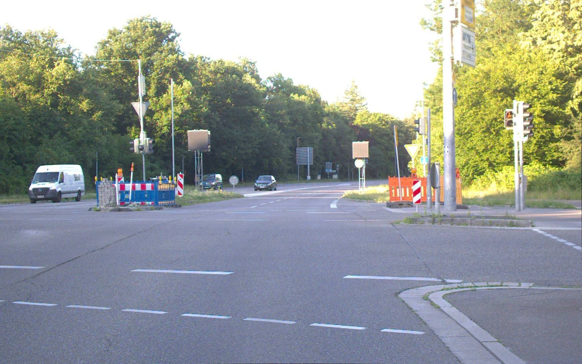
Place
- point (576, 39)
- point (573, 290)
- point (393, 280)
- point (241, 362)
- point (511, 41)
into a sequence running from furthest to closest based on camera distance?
1. point (511, 41)
2. point (576, 39)
3. point (393, 280)
4. point (573, 290)
5. point (241, 362)

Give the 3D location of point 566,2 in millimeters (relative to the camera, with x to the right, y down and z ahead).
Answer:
(17291, -10896, 64715)

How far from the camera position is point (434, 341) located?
28.8 ft

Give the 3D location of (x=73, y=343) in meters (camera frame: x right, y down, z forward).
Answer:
(-1.79, 1.37, 8.64)

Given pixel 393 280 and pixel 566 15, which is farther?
pixel 566 15

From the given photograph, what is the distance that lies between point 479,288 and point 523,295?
2.48 ft

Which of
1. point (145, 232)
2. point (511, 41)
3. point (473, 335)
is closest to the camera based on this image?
point (473, 335)

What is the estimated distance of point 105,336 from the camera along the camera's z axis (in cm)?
909

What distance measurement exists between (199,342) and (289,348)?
764 mm

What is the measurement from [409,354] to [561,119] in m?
57.2

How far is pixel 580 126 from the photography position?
64057 mm

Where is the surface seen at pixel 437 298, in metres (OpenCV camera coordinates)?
(1.65, 1.32, 11.50)

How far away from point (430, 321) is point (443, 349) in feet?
5.00

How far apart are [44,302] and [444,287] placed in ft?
15.3

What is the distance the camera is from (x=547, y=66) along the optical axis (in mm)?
62090

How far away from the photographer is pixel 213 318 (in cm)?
997

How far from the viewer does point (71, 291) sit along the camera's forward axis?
12.3 m

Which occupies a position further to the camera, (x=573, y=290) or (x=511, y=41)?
(x=511, y=41)

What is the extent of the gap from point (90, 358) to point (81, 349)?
329 millimetres

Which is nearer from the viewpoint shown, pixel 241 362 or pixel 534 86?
pixel 241 362

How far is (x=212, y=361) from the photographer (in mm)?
7950

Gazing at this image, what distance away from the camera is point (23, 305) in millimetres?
11096

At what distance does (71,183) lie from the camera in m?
70.8
